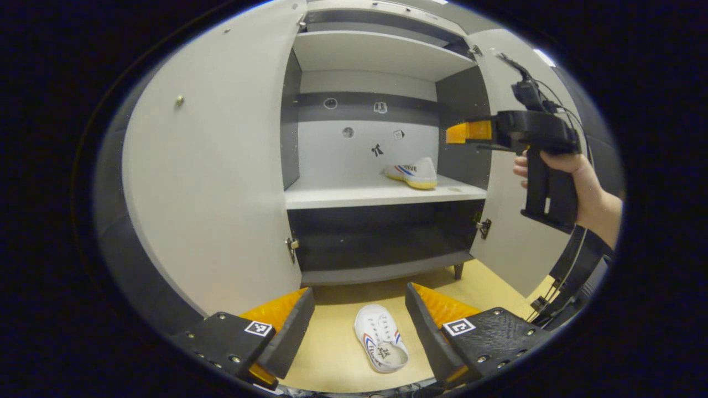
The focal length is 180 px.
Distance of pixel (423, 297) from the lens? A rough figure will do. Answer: ~11 centimetres
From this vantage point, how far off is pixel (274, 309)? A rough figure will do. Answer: ~9 centimetres
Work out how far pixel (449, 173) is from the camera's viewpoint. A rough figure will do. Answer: ~53 centimetres
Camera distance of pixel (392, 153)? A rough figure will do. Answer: ~57 centimetres
